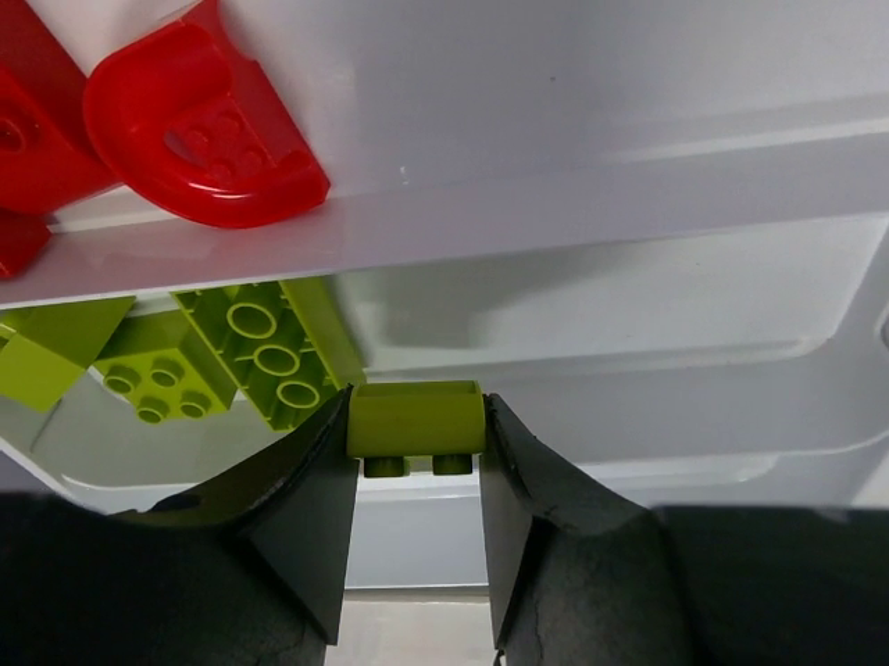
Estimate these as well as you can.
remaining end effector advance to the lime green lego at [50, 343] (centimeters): 0.9
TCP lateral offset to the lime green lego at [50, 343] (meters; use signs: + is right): -0.101
